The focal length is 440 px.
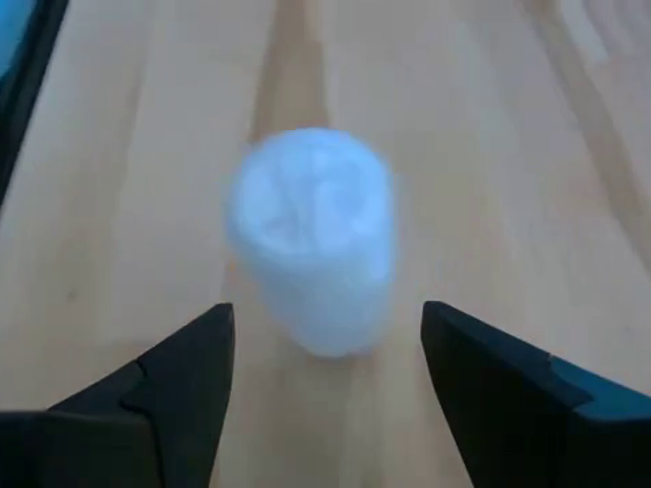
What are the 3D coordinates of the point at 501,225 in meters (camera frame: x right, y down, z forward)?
(0.053, -0.006, 0.138)

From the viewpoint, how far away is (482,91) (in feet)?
0.54

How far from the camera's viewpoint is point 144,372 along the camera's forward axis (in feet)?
0.22

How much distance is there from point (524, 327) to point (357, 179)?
6.9 cm

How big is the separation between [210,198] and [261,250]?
7.5 cm

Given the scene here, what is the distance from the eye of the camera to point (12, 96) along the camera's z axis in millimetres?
191

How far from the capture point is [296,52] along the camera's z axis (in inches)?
7.28

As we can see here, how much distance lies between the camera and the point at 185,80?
0.604 ft

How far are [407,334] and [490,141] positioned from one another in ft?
0.24

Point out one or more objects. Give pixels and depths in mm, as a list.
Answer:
- upright white plastic bottle (312, 237): 86 mm

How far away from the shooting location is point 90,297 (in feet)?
0.46

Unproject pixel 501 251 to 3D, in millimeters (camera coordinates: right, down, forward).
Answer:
(52, 2, 135)

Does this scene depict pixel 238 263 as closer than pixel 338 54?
Yes

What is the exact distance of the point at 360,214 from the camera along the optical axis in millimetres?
87

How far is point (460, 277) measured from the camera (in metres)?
0.13

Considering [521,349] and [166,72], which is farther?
[166,72]

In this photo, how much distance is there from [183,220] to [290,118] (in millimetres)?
56

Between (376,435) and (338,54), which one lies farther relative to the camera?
(338,54)
